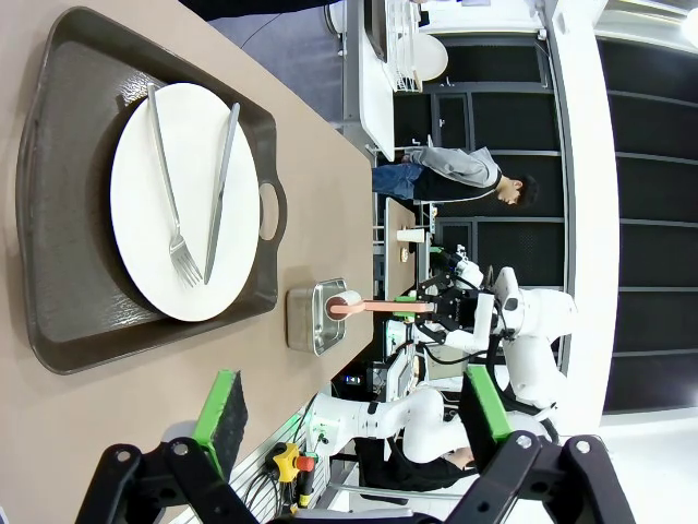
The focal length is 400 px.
> How far into the scene is the tray at (65, 274), counting from the camera, in metres? Just the number.
0.26
> Camera-wise, the spot at pixel (366, 421) or the spot at pixel (434, 100), which is closer?
spot at pixel (366, 421)
> Please identify which of the spot at pixel (337, 205) and the spot at pixel (542, 181) is nearest the camera.
spot at pixel (337, 205)
> Does the camera see the spot at pixel (109, 102) at a greater distance than the spot at pixel (307, 49)? (yes/no)
No.
> What depth would a depth sensor at the camera report for the spot at pixel (457, 33), in metres? Just the number.
4.49
